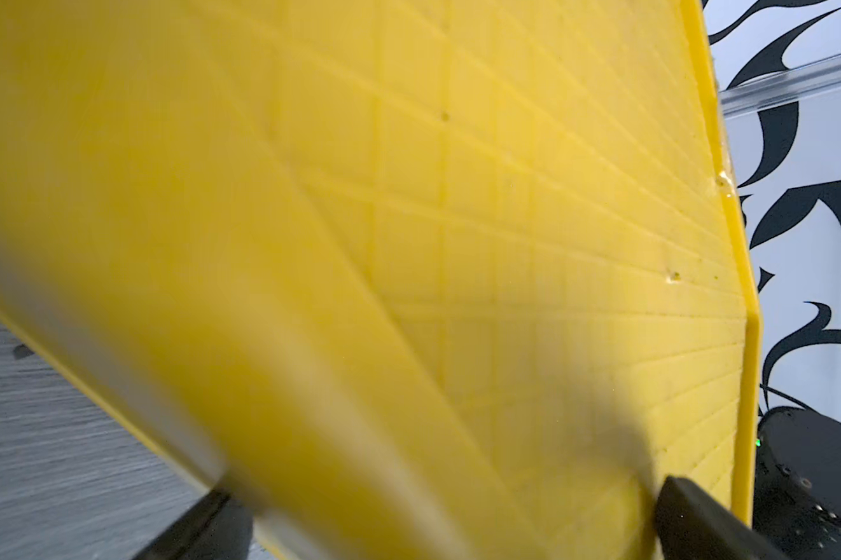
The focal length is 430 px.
Is the yellow box located at [419, 194] left or right of the gripper, and by how much? Measure in mm. Answer: Left 3 millimeters
Which direction along the image's vertical axis must the gripper shift to point at the yellow box located at [419, 194]? Answer: Up
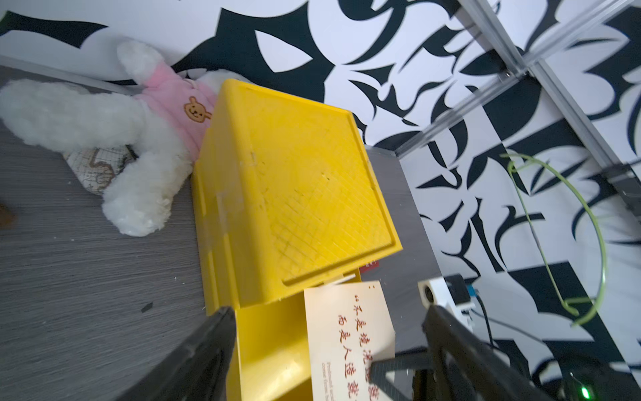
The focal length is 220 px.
Is the white plush rabbit located at [104, 138] left or right of the gripper, and by how much? Measure in mm. Answer: Left 274 millimeters
Which direction along the image's vertical axis must the gripper shift to point at the white plush rabbit located at [104, 138]? Answer: Up
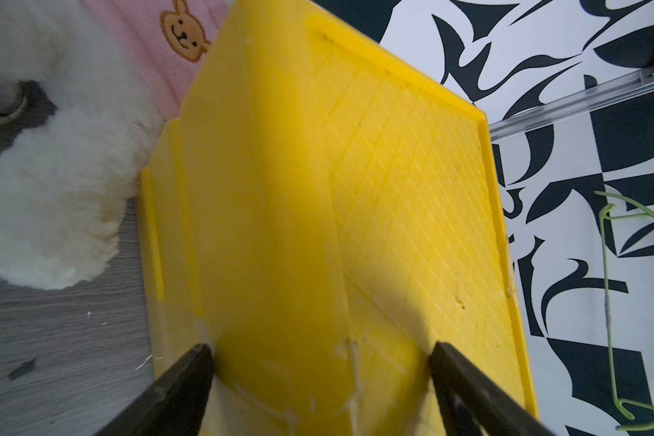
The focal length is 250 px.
Is the pink bear-print cloth located at [153, 59] left or right of the gripper, and by how much? Measure in mm. Answer: Left 110 millimeters
Which direction along the image's vertical axis must the gripper shift to point at the white plush toy located at [48, 175]? Answer: Up
